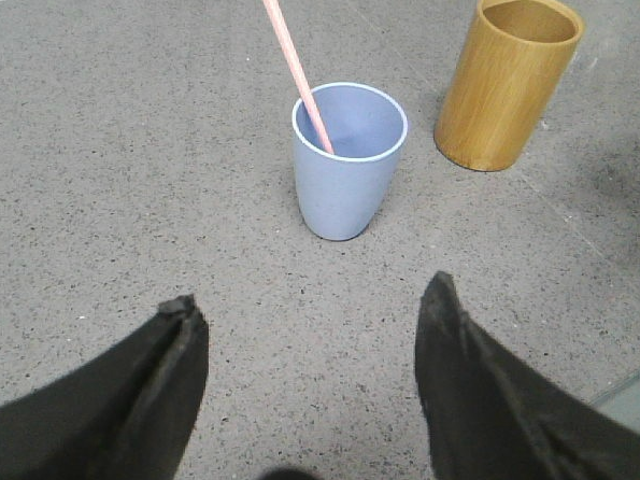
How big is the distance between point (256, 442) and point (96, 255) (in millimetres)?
185

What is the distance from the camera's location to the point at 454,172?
477mm

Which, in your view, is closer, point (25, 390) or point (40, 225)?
point (25, 390)

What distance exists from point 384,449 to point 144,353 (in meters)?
0.28

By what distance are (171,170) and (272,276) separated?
5.50 inches

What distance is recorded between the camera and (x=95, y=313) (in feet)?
1.22

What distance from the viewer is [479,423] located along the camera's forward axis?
0.290 feet

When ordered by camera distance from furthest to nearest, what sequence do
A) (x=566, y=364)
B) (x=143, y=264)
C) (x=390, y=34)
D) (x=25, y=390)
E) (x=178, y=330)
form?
1. (x=390, y=34)
2. (x=143, y=264)
3. (x=566, y=364)
4. (x=25, y=390)
5. (x=178, y=330)

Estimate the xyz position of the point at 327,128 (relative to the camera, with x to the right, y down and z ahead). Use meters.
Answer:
(0.006, -0.084, 0.395)

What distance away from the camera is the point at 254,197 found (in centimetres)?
44.4

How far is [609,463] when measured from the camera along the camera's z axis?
0.07m

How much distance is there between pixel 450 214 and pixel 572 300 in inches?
4.48

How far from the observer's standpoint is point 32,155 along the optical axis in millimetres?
456

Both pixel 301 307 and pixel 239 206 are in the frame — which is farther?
pixel 239 206

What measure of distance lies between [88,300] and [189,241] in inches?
3.24

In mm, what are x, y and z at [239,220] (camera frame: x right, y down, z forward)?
(-66, -16, 429)

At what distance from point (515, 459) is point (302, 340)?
0.978ft

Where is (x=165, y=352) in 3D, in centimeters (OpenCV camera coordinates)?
(-2.7, 2.0, 9.4)

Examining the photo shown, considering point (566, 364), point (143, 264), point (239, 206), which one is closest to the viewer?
point (566, 364)

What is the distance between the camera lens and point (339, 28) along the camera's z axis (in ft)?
1.99

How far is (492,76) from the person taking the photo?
0.41 metres

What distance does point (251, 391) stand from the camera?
348mm

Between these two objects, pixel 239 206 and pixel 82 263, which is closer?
pixel 82 263
